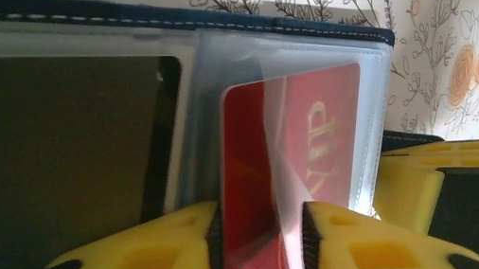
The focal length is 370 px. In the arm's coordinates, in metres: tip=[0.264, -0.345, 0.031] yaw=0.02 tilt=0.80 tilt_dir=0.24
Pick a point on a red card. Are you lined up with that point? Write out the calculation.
Red card: at (277, 169)
Where the gripper would land, going straight down: (264, 218)
Error right in the picture ≈ 0.003 m
Error up in the picture ≈ 0.013 m
Picture right, in the arm's axes = (cos(yaw), sin(yaw)) = (cos(0.02), sin(0.02)) = (1.000, 0.020)
Picture up, in the arm's axes = (-sin(yaw), cos(yaw)) = (-0.020, 1.000)
Move = error right × picture right + error up × picture up = 0.003 × (1.000, 0.020) + 0.013 × (-0.020, 1.000) = (0.003, 0.013) m
New position = tip + move = (0.264, -0.345) + (0.003, 0.013) = (0.267, -0.332) m
Distance to move = √(0.003² + 0.013²) = 0.013 m
Lined up (within 0.02 m)? 0.013 < 0.02, so yes
